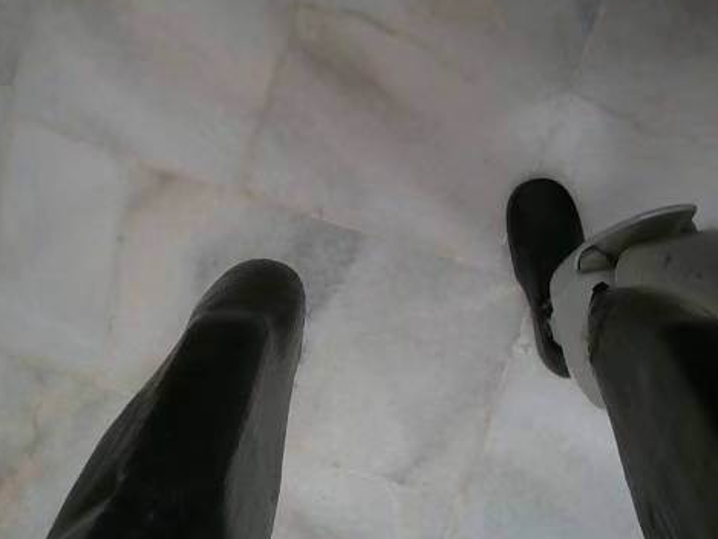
- What's the depth of point 533,277 in this frame?
A) 86 centimetres
B) 58 centimetres
C) 127 centimetres
- B
- Point 622,60 is how far from the camera?
A) 34 centimetres
B) 20 centimetres
C) 57 centimetres
D) 96 centimetres
- C
- Is the gap between the camera and point 385,114 smaller than 100 centimetres?
A) No
B) Yes
- B
- What distance separates point 118,98 from the camera?
A) 123 centimetres
B) 20 centimetres
C) 67 centimetres
D) 36 centimetres
- C
- How far away from the viewer does point 458,467 sit?
A) 66 centimetres
B) 34 centimetres
- A
- the depth at point 65,259?
A) 568 centimetres
B) 284 centimetres
C) 71 centimetres
D) 142 centimetres
- C
- Camera distance of point 443,536?
A) 33 centimetres
B) 68 centimetres
- B
